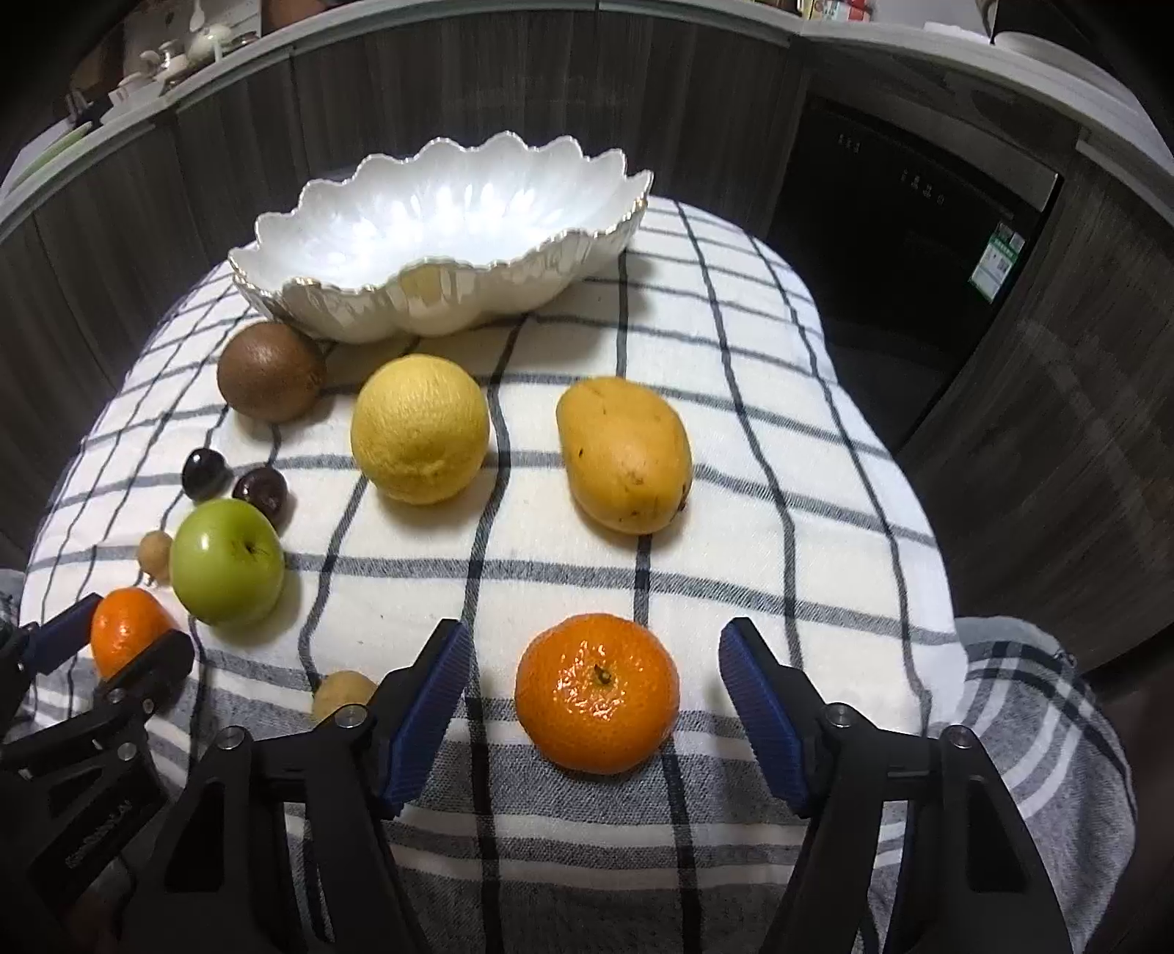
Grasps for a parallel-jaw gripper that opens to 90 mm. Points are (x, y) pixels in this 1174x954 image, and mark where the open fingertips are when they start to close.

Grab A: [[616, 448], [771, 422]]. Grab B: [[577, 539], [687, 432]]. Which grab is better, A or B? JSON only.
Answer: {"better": "B", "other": "finger_hits_object"}

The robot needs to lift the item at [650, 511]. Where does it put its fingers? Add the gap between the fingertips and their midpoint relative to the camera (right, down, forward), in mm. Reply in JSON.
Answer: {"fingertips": [[536, 467], [697, 453]], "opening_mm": 69, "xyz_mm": [11, -19, 184]}

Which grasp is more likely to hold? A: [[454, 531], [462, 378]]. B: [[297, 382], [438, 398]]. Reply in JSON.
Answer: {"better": "A", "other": "finger_hits_object"}

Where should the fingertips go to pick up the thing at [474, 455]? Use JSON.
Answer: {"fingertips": [[337, 481], [514, 417]]}

